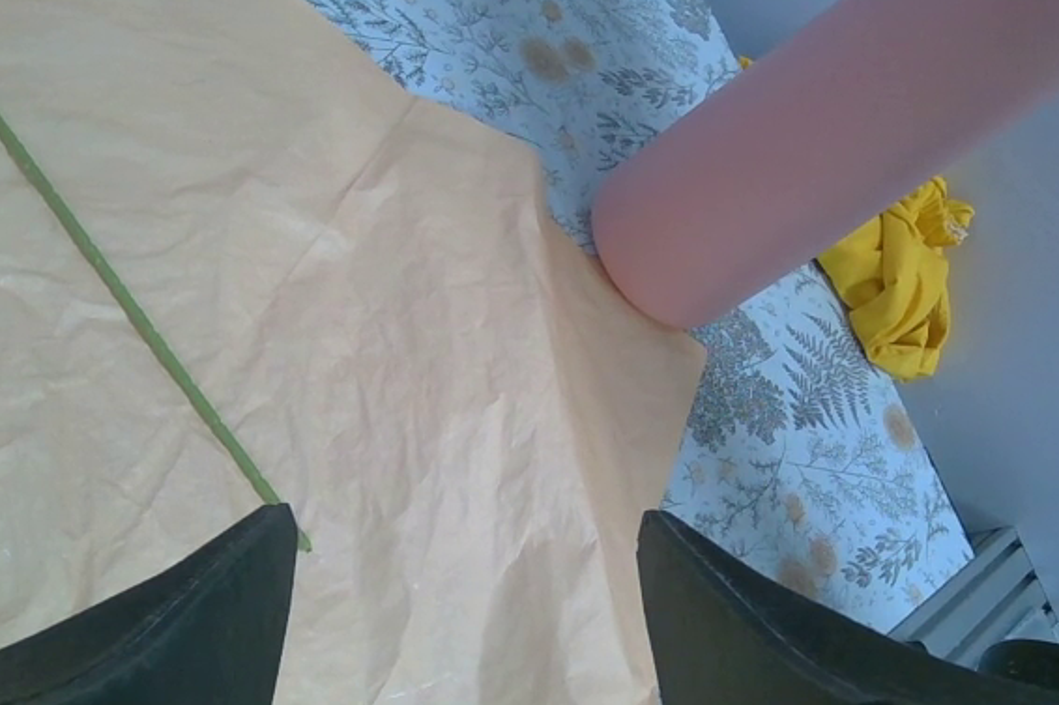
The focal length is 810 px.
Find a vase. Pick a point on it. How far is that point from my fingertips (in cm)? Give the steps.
Where the fingertips would meet: pixel (471, 527), depth ≈ 14.9 cm
Vase: pixel (943, 47), depth ≈ 35.9 cm
Forward = object depth − fingertip depth = 35.9 − 14.9 = 21.0 cm
Right of the fingertips ≈ 21.0 cm
Down from the fingertips ≈ -18.9 cm
Total distance = √(forward² + right² + down²) = √(21.0² + 21.0² + (-18.9)²) = 35.2 cm
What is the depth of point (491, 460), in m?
0.407
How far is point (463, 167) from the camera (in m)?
0.473
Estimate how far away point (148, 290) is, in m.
0.363
